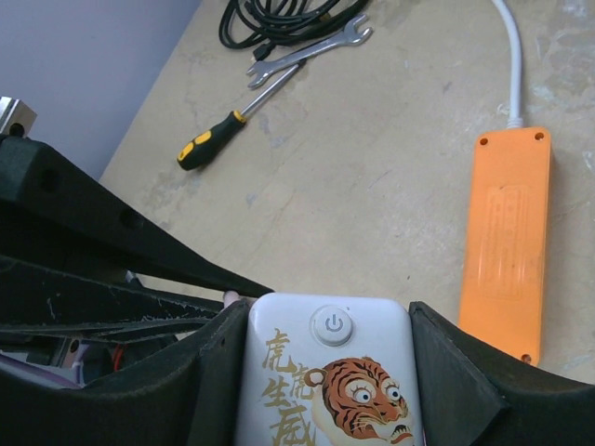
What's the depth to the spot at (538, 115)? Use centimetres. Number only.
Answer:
28.7
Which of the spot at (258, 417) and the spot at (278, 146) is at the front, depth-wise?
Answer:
spot at (258, 417)
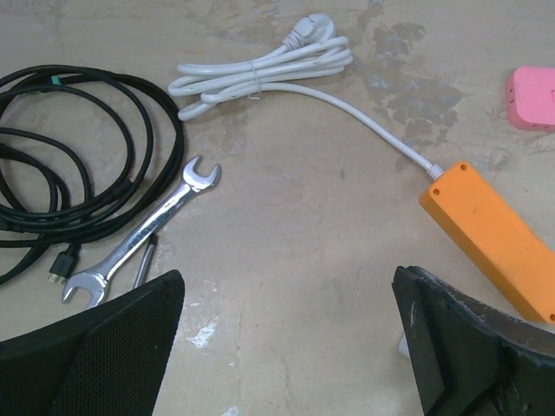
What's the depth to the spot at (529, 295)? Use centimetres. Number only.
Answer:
29.4
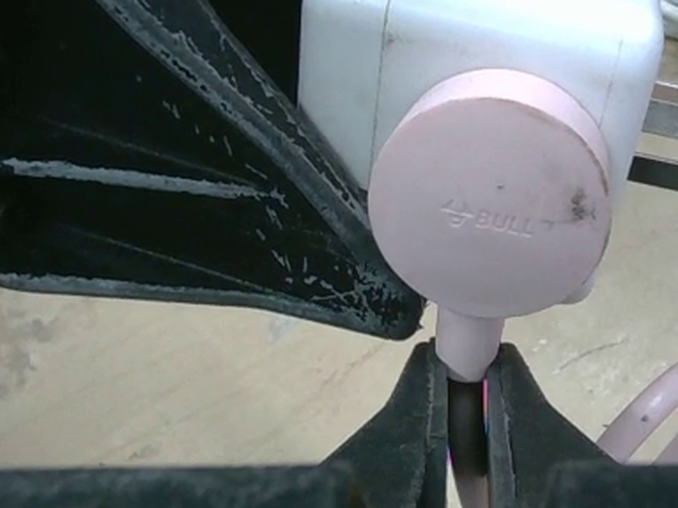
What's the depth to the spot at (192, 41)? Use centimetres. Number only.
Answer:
11.4
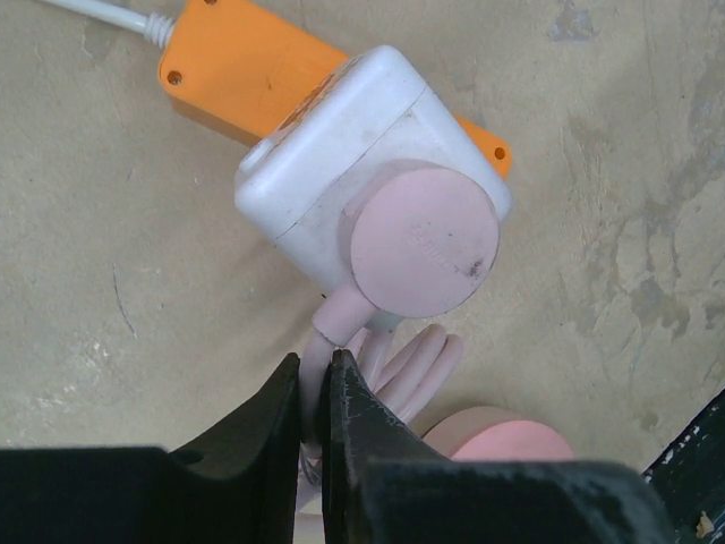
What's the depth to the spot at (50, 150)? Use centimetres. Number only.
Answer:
20.8
